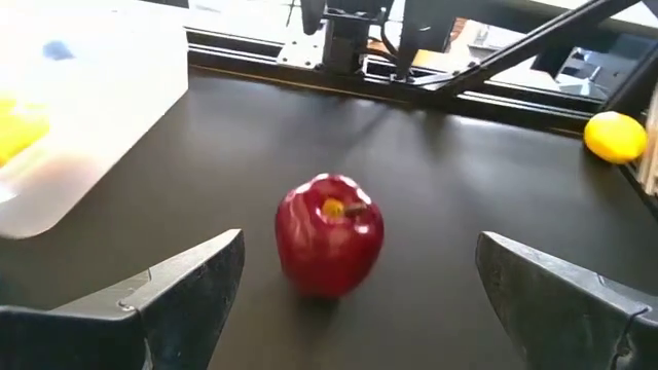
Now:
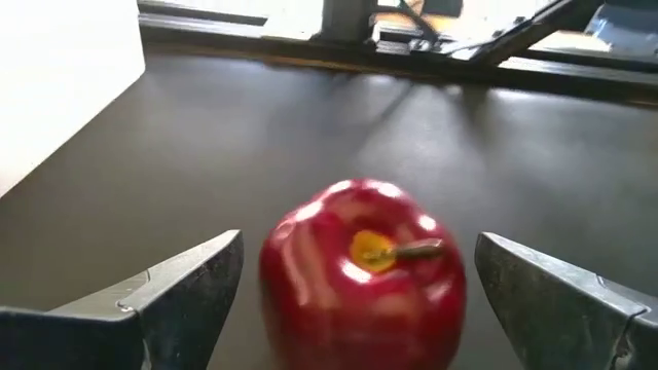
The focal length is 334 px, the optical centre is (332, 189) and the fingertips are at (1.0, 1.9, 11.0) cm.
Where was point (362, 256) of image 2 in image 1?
[328, 211]
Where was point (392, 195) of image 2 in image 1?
[351, 183]
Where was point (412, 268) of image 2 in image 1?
[352, 217]
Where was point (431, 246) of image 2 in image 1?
[362, 207]
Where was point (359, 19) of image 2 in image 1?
[351, 55]
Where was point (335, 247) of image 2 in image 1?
[316, 206]
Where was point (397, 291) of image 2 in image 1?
[344, 228]
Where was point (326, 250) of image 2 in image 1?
[311, 207]
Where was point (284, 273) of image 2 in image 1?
[289, 219]
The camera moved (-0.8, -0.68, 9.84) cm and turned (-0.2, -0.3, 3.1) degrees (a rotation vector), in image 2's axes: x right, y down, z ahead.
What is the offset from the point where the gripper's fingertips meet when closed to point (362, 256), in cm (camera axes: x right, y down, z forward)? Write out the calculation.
Same point in image 1: (328, 211)
Lens distortion: small
Without the rotation = (328, 211) rotated by (0.2, 0.3, -3.1) degrees = (331, 210)
Shift in y = 210 - 256 = -46 px
Pixels from centre = 210 - 189 = 21 px
Depth = (focal length * move down - pixels from centre * move ahead) / shift = (334 * (-0.68) - 21 * 9.84) / (-46) = (-227.12 - 206.64) / (-46) = -433.76 / (-46) = 9.4 cm
Right of the camera = (x - centre x) * depth / focal length = (362 - 332) * 9.4 / 334 = 0.8 cm
Down from the camera = (y - centre y) * depth / focal length = (256 - 189) * 9.4 / 334 = 1.9 cm
From the fingertips = (right, down, depth) - fingertips = (0.8, 1.9, 9.4) - (1.0, 1.9, 11.0) = (-0.2, 0.0, -1.6) cm
Between the fingers? yes
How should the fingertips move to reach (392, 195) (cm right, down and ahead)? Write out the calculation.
Same point in image 1: (351, 183)
Lens distortion: small
Without the rotation = (351, 183) rotated by (0.2, 0.3, -3.1) degrees = (352, 181)
Shift in x = 352 - 392 = -40 px
Pixels from centre = 352 - 332 = 20 px
Depth = (focal length * move right - pixels from centre * move ahead) / shift = (334 * (-0.8) - 20 * 9.84) / (-40) = (-267.2 - 196.8) / (-40) = -464 / (-40) = 11.6 cm
Right of the camera = (x - centre x) * depth / focal length = (392 - 332) * 11.6 / 334 = 2.1 cm
Down from the camera = (y - centre y) * depth / focal length = (195 - 189) * 11.6 / 334 = 0.2 cm
From the fingertips = (right, down, depth) - fingertips = (2.1, 0.2, 11.6) - (1.0, 1.9, 11.0) = (1.1, -1.7, 0.6) cm
Between the fingers? maybe
